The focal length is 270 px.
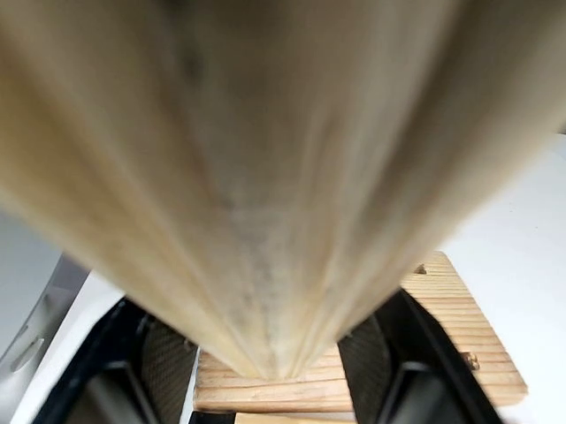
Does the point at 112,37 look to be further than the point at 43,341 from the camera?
No

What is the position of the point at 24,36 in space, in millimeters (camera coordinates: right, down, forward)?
(-57, -43, 58)

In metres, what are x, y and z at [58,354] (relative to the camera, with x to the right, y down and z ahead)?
(-0.162, 0.095, 0.198)

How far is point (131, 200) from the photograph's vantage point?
0.061 metres

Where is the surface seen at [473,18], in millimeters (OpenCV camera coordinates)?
(36, -38, 48)

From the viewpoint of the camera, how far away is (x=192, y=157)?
5.6 cm

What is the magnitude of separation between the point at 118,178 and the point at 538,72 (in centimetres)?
9.6

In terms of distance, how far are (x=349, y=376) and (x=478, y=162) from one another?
63 millimetres

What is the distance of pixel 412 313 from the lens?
2.37 inches

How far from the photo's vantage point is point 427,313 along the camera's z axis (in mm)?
61

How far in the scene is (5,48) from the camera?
6.0cm

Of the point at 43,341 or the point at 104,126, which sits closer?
the point at 104,126

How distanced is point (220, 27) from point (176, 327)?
0.066m

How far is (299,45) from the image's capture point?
0.157 ft

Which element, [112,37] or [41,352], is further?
[41,352]

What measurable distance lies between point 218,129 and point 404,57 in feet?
0.121

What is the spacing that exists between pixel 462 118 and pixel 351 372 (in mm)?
65

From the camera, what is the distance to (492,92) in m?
0.056

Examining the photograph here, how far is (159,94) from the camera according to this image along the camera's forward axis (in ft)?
0.178

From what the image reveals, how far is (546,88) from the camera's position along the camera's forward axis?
0.201 ft

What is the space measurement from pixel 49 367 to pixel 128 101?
230 mm
